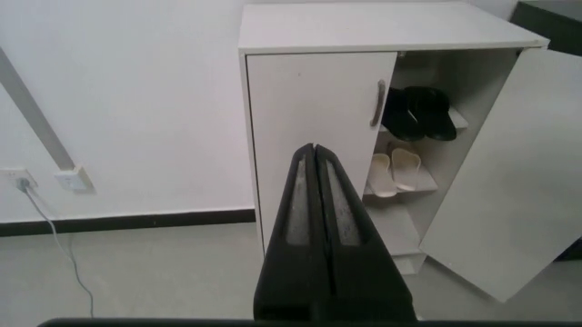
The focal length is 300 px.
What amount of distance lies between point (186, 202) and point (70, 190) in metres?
0.421

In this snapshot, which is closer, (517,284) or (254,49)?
(254,49)

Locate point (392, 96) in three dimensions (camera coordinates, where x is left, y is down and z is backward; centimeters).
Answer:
(-28.4, -19.4, -81.9)

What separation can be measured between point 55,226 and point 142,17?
3.233ft

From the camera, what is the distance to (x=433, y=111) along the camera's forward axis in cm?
80.6

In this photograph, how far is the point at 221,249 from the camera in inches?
47.62

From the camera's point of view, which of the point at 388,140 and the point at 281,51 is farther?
the point at 388,140

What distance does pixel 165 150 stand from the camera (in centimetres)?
102.6

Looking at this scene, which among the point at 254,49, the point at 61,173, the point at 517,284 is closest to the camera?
the point at 254,49

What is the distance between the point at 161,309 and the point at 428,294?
3.220 feet

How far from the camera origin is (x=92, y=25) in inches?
29.79

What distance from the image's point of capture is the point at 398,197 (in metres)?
1.202

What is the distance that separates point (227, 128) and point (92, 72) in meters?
0.408

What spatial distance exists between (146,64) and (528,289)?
1531 millimetres

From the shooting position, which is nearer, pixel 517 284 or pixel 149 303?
pixel 517 284

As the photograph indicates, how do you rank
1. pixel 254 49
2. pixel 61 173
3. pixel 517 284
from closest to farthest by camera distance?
pixel 254 49
pixel 517 284
pixel 61 173

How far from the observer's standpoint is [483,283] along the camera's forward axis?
0.930m

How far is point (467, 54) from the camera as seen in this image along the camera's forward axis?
76.8 centimetres

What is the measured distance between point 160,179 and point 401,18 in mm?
939

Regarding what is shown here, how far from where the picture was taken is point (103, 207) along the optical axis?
118.3 cm

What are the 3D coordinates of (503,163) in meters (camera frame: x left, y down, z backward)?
(-0.523, -0.007, -0.719)

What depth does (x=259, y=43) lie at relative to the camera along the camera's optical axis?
51.4 centimetres

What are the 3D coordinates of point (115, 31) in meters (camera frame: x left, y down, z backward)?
(0.452, -0.354, -0.769)
